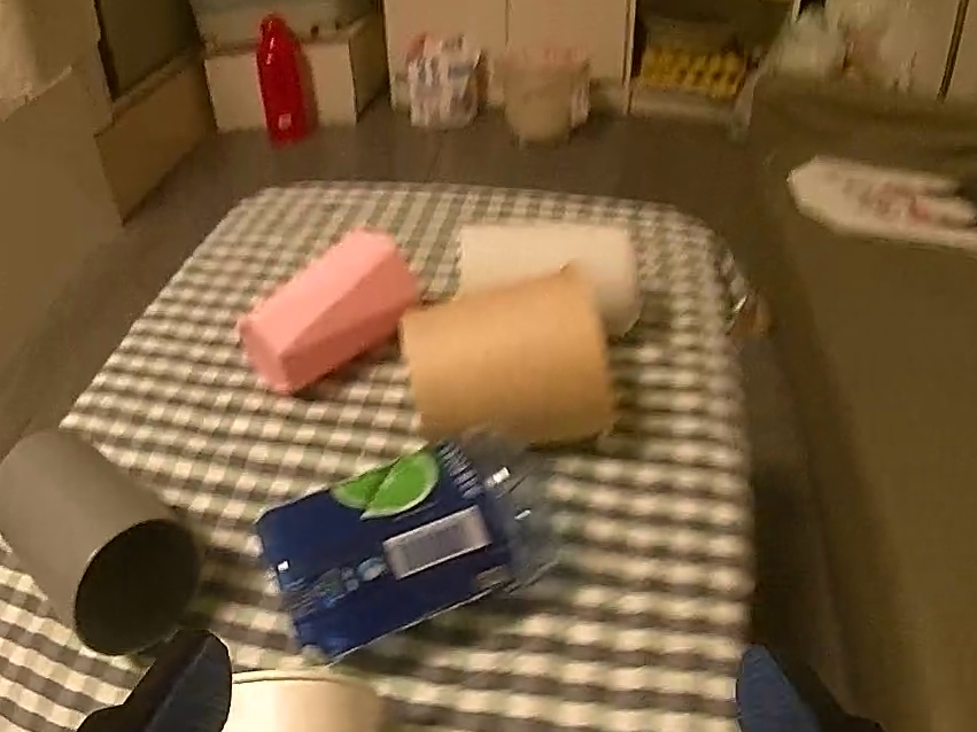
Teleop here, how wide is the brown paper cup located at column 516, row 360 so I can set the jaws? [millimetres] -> 88 mm
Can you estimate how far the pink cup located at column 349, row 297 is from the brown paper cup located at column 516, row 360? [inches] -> 4.8 in
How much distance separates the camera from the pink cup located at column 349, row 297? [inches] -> 15.0 in
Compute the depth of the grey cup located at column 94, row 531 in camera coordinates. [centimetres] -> 24.9 cm
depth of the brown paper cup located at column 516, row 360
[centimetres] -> 31.0 cm
